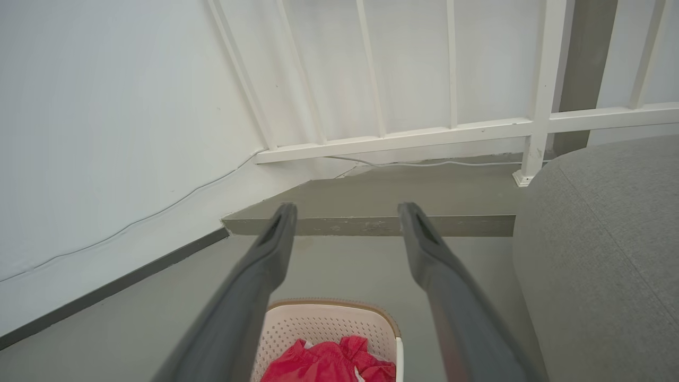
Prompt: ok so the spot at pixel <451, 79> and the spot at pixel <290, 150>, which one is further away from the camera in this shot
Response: spot at pixel <290, 150>

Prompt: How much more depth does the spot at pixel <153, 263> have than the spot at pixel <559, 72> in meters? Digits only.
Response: 0.127

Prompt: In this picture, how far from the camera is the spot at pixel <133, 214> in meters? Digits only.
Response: 0.793

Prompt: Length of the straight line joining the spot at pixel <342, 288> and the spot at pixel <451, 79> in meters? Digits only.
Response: 0.592

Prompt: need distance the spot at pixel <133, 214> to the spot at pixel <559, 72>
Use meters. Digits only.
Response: 1.379

